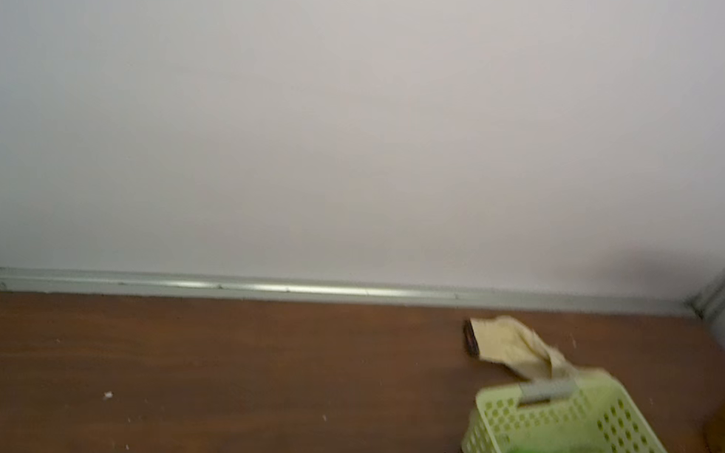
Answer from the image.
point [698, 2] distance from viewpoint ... 52.6 centimetres
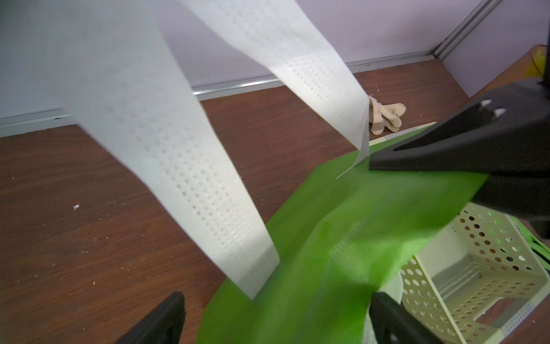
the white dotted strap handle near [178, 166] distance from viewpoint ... 6.1 centimetres
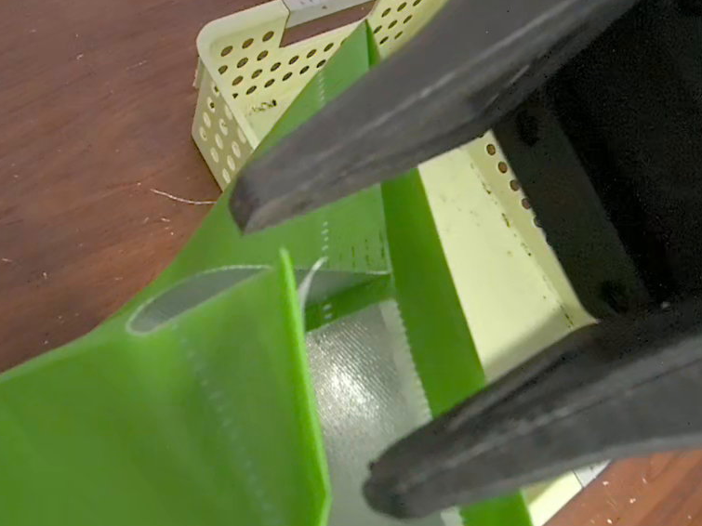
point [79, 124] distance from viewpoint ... 37.4 centimetres
